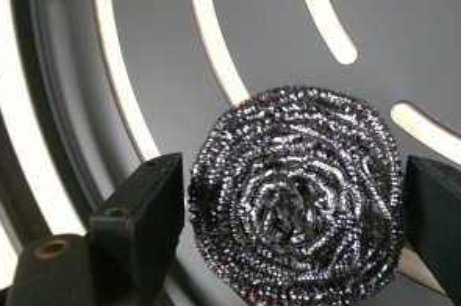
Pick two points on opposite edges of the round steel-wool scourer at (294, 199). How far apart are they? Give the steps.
Real span ≈ 5.0 cm
Endpoints: (189, 199), (400, 199)
Apparent span = 400 - 189 = 211 px
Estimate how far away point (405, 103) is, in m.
0.115
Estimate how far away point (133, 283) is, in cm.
6.3
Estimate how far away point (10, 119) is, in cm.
14.4
